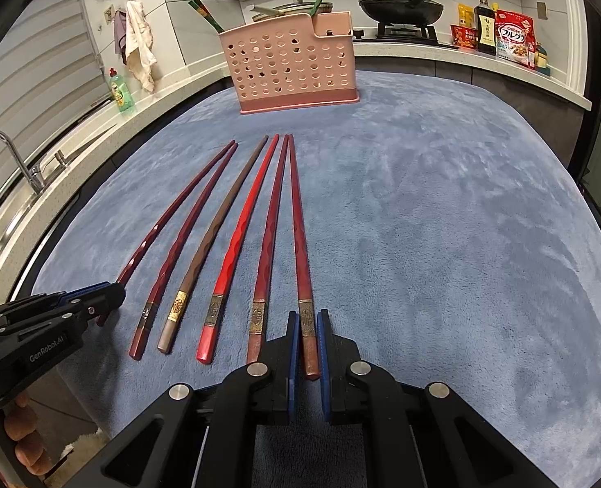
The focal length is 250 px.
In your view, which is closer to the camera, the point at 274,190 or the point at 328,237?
the point at 328,237

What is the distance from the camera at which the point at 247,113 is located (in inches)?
13.93

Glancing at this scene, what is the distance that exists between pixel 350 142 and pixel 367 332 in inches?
7.35

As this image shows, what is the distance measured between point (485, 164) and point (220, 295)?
0.809 feet

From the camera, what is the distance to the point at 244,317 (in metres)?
0.131

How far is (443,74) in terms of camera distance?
1.759 ft

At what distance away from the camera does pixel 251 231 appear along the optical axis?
173 mm

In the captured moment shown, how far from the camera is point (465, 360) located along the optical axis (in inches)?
3.64

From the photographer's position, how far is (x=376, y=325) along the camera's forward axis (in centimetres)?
11.6

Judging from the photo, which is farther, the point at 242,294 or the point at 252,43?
the point at 252,43

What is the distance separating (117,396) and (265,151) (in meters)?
0.251

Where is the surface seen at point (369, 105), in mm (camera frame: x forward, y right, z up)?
(302, 92, 191)

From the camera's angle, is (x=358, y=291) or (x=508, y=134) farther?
(x=508, y=134)

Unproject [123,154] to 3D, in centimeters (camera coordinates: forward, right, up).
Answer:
(43.3, -38.7, 20.3)

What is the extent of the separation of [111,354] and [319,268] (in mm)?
155

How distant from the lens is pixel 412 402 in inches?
2.37

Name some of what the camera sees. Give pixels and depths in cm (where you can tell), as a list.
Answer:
- faucet (16, 154)
- pan (402, 4)
- hanging cloth (138, 52)
- holder (291, 64): 28.4 cm

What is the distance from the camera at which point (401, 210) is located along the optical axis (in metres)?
0.162
